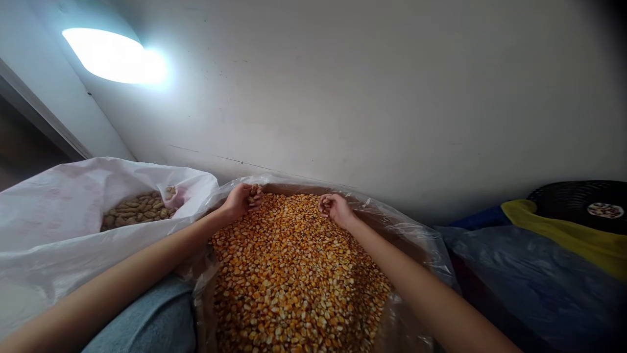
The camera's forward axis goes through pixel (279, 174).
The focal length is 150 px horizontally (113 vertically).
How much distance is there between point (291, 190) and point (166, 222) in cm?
28.5

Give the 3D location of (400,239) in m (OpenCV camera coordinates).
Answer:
(0.279, 0.198, 0.356)

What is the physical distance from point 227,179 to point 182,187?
0.14 metres

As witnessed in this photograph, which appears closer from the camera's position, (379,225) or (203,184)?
(379,225)

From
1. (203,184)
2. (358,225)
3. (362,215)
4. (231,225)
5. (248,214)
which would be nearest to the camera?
(358,225)

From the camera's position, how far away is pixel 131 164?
0.43 m

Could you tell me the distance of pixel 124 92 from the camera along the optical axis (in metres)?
0.40

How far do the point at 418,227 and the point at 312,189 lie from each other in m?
0.26

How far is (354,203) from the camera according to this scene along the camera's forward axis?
41.1cm

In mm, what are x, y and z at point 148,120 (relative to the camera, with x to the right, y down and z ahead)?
(-383, -211, 450)

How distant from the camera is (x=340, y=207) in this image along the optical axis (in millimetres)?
334

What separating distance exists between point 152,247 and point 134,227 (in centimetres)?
6.1

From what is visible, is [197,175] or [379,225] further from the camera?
[197,175]

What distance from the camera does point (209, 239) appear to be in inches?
12.46

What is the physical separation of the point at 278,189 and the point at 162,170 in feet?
1.18

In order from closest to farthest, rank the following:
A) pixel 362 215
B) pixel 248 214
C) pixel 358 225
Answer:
pixel 358 225 → pixel 248 214 → pixel 362 215

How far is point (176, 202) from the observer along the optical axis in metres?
0.52

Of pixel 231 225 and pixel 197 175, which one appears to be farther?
pixel 197 175

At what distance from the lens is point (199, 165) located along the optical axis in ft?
1.76

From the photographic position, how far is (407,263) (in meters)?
0.23

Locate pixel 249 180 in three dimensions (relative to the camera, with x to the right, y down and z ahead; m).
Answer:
(-0.079, 0.019, 0.403)

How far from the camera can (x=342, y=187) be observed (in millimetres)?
435

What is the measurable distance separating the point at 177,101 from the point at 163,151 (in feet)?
0.82
